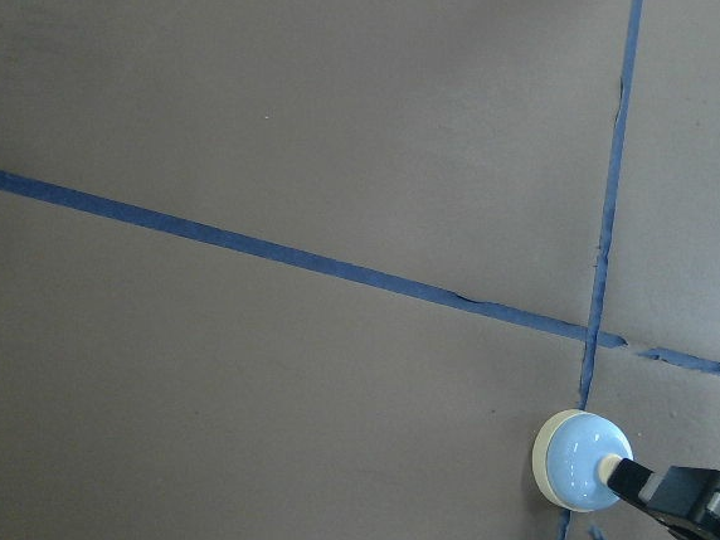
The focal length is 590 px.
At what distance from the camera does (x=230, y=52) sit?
13.75 inches

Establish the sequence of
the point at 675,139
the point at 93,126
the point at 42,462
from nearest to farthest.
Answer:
the point at 42,462 → the point at 93,126 → the point at 675,139

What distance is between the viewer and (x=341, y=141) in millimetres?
366

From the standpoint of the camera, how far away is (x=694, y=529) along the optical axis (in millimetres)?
269

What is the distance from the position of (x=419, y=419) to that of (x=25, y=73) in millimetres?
298

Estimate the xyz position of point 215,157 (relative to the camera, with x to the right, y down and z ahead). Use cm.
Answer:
(-8.4, -6.5, 34.1)

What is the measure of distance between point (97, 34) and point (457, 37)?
0.745 feet

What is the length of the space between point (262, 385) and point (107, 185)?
140 mm

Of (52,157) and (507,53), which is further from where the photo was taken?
(507,53)

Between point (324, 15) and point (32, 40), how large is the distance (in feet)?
0.551

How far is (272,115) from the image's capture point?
13.93 inches

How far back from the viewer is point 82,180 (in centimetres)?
31.8

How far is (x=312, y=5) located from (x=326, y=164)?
0.102 m

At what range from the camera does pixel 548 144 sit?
1.360 feet

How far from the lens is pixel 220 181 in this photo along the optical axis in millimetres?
341

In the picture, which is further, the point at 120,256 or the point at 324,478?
the point at 324,478

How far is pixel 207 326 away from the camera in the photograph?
13.04 inches

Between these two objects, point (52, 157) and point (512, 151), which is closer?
point (52, 157)

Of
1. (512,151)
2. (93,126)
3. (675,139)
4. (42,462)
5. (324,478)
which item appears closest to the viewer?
(42,462)

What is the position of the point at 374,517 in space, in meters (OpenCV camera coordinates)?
(0.009, 0.148, 0.351)

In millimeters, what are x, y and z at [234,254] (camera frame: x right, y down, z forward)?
(-72, -9, 340)

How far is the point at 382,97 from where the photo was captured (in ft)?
1.238

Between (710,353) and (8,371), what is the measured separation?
469 millimetres
